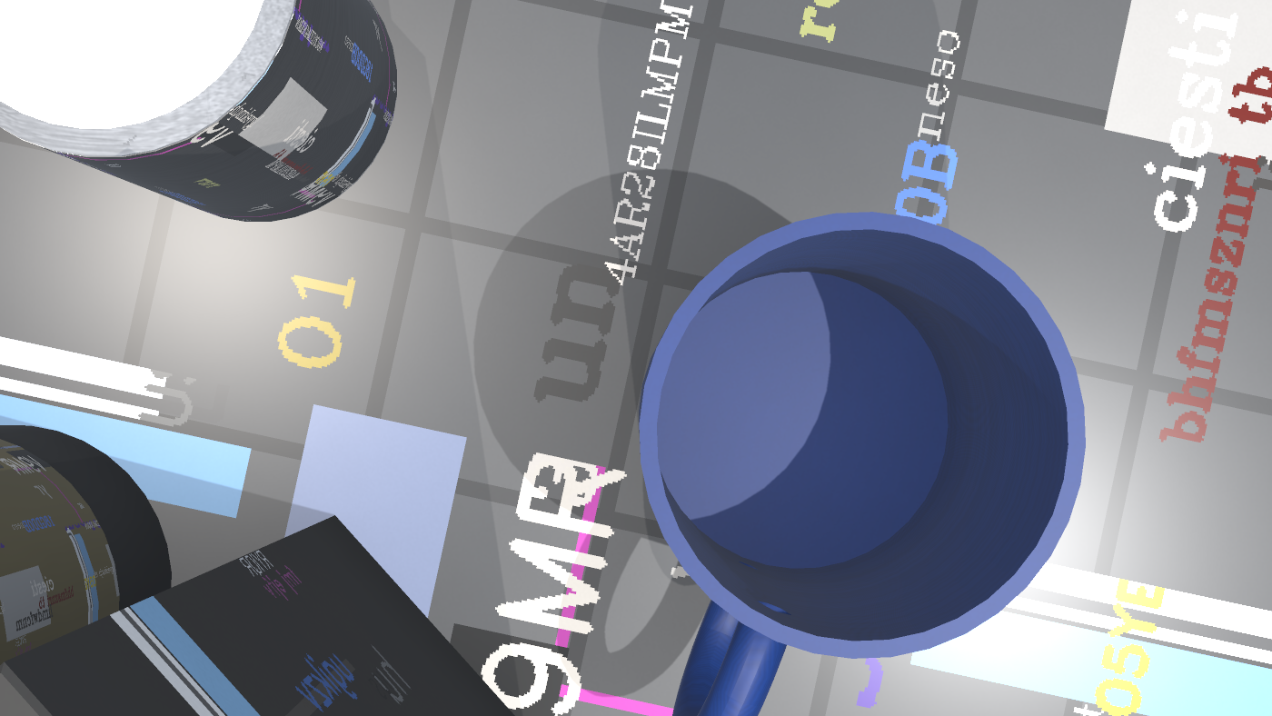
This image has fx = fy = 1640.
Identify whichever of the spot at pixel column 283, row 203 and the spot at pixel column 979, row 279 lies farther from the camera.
The spot at pixel column 283, row 203 is further.
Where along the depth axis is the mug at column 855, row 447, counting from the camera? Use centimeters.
Maybe 39.0 cm.
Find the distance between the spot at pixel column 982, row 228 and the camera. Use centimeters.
The spot at pixel column 982, row 228 sits about 39.4 cm away.
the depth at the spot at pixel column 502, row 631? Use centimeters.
39.3 cm, roughly.
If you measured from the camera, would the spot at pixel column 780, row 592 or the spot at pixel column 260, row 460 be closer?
The spot at pixel column 780, row 592 is nearer the lens.
